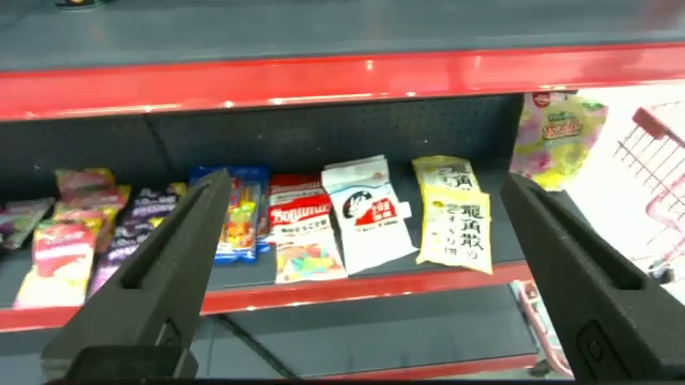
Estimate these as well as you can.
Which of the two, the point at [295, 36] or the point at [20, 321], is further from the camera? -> point at [20, 321]
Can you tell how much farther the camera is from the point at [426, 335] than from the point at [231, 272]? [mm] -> 319
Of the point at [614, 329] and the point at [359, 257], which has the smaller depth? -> point at [614, 329]
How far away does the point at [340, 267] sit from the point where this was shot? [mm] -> 630
